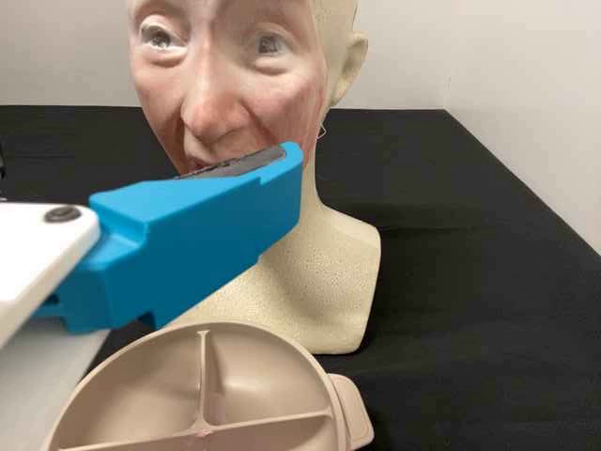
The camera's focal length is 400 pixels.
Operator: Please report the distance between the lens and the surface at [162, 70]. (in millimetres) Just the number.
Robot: 216
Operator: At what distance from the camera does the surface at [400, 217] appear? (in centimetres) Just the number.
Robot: 52.4
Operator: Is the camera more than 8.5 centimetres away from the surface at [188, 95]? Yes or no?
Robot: Yes.
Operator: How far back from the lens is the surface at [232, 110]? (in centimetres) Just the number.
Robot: 20.7
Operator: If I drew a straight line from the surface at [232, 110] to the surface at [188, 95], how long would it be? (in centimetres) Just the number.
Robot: 2.4
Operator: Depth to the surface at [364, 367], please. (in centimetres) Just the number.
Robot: 33.2
